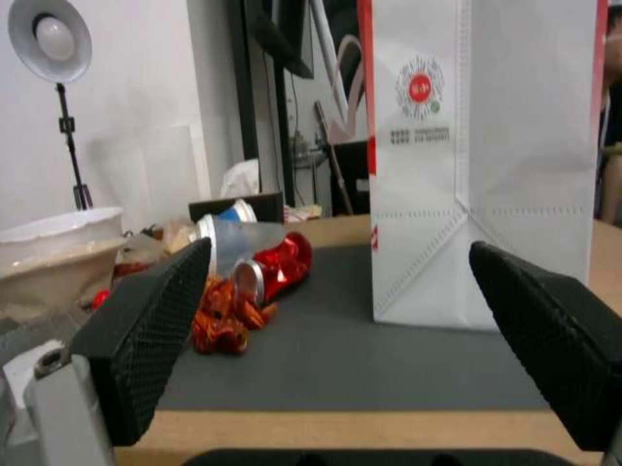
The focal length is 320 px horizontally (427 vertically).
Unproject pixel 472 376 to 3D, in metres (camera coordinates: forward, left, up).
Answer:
(0.276, -0.142, -0.095)

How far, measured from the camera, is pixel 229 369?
0.319 metres

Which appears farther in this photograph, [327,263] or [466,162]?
[327,263]

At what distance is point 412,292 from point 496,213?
0.099m

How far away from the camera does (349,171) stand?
2.827 meters

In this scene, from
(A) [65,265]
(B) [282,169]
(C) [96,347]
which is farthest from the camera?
(B) [282,169]

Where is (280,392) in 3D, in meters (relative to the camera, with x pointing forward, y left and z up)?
(0.284, 0.028, -0.108)

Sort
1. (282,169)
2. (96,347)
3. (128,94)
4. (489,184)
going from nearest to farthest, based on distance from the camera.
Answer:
(96,347)
(489,184)
(128,94)
(282,169)

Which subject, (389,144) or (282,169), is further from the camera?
(282,169)

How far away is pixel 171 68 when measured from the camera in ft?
2.787

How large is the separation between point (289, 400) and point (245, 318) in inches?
4.74

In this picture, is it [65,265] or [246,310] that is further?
[65,265]

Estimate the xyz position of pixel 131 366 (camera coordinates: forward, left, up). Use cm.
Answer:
(7.1, 4.1, -2.3)

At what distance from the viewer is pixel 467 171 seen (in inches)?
11.52

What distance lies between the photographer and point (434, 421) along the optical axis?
238mm

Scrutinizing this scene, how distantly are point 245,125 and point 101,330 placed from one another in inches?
37.57

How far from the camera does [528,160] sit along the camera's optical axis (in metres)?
0.272

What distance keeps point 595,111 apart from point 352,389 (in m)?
0.262

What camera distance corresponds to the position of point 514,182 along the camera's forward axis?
0.279 m

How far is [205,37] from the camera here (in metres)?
0.888

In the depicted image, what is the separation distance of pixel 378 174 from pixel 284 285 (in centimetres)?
19.2

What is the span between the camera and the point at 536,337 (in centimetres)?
8.9

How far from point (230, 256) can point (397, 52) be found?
1.089ft
